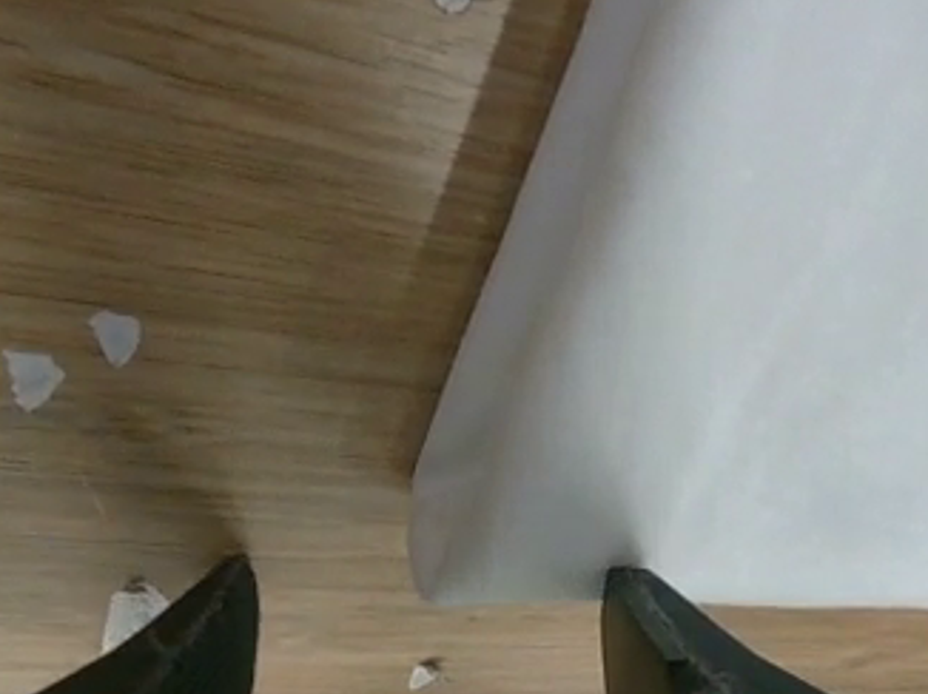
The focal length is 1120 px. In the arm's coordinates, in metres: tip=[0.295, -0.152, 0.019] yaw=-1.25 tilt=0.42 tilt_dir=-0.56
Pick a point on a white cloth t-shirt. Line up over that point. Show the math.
White cloth t-shirt: pixel (915, 186)
Where the gripper would land: (435, 583)
Gap right in the image ≈ 0.057 m
Gap up in the image ≈ 0.052 m
Image right, in the arm's axes = (cos(yaw), sin(yaw)) = (cos(-1.25), sin(-1.25)) = (0.315, -0.949)
Image up, in the arm's axes = (-sin(yaw), cos(yaw)) = (0.949, 0.315)
Move = gap right · image right + gap up · image up = 0.057 · (0.315, -0.949) + 0.052 · (0.949, 0.315) = (0.067, -0.038) m
New position = tip + move = (0.295, -0.152) + (0.067, -0.038) = (0.362, -0.190) m
Distance to move = √(0.067² + (-0.038)²) = 0.077 m
Lined up to begin with (within 0.02 m)? 0.077 ≥ 0.02, so no
